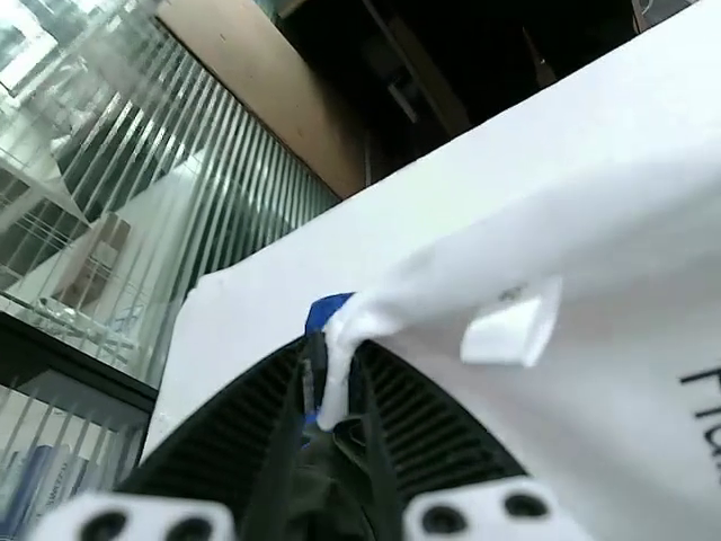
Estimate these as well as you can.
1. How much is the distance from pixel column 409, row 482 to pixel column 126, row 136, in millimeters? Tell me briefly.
Pixel column 126, row 136 lies at a distance from pixel column 409, row 482 of about 1094 millimeters.
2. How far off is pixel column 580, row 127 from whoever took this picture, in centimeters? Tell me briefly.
Pixel column 580, row 127 is at a depth of 48.8 centimeters.
